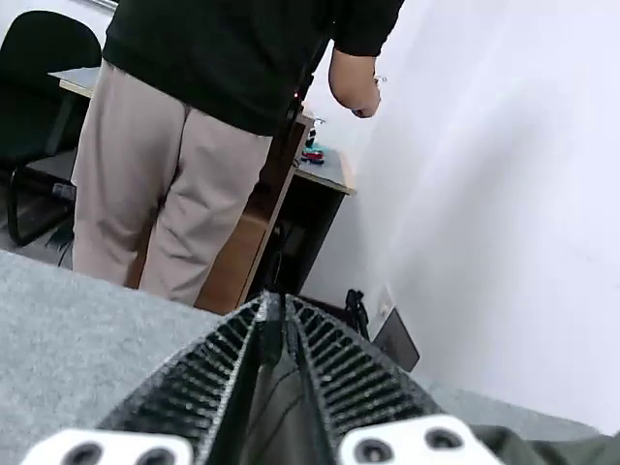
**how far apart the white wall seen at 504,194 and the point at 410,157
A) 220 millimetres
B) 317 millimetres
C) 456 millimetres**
C)

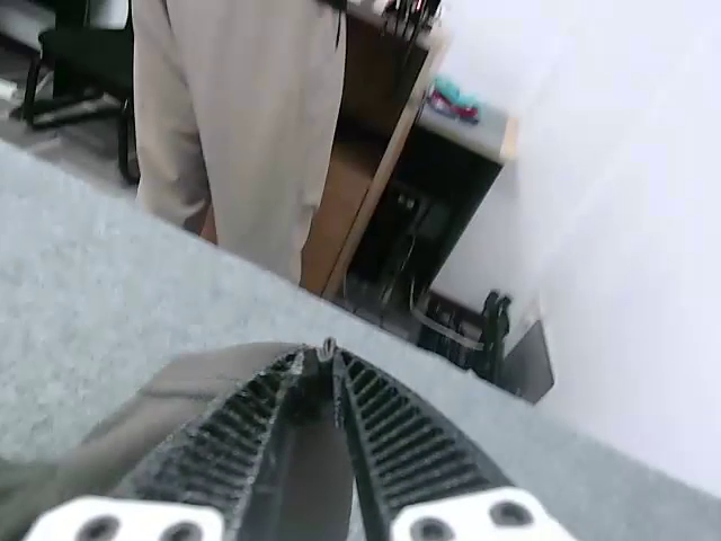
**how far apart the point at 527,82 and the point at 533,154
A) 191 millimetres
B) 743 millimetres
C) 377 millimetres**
A)

